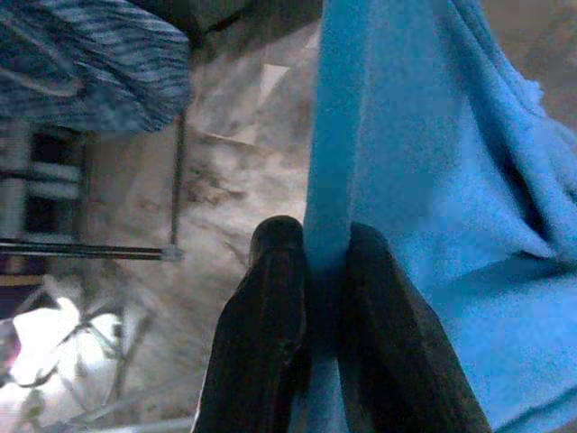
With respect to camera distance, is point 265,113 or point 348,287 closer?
point 348,287

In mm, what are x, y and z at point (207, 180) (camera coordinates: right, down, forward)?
(-274, -113, 1192)

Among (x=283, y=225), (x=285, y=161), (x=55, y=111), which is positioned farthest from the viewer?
(x=285, y=161)

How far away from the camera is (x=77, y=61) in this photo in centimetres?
69.8

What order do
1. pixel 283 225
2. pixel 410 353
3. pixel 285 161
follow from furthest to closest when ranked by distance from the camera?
pixel 285 161 > pixel 283 225 > pixel 410 353

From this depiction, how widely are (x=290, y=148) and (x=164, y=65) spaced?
1.258 feet

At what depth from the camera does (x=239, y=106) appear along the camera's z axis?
1151 mm

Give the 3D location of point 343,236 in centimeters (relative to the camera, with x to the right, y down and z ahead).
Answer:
(1.0, 0.4, 7.4)

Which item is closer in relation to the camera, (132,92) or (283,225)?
(283,225)

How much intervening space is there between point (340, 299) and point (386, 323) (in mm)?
14

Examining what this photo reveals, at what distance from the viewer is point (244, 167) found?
109.9 cm

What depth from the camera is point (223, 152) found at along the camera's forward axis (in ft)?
3.831

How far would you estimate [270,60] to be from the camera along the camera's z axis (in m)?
1.097

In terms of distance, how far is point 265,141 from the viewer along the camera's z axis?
106.4cm

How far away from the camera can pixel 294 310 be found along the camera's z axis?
61mm

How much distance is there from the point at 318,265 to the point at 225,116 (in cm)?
117.8

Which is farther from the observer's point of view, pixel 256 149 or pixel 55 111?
pixel 256 149

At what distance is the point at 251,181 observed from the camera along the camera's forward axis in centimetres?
107.6

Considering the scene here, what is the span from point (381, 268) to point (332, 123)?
0.095 feet

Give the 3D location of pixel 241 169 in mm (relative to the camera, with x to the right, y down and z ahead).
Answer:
(-154, -140, 1106)

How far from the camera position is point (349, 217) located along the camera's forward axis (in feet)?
0.247

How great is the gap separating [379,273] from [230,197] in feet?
3.525
